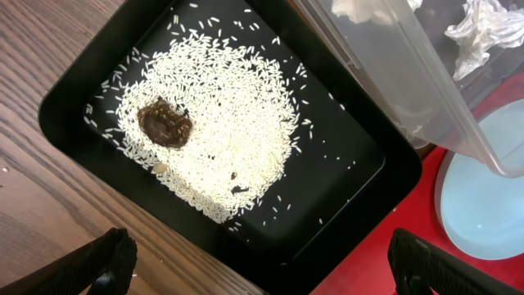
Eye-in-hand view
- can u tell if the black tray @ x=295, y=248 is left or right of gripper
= right
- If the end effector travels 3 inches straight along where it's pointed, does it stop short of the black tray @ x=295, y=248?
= Yes.
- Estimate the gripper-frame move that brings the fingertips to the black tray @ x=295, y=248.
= 1.4 inches right, 5.9 inches down and 5.4 inches forward.
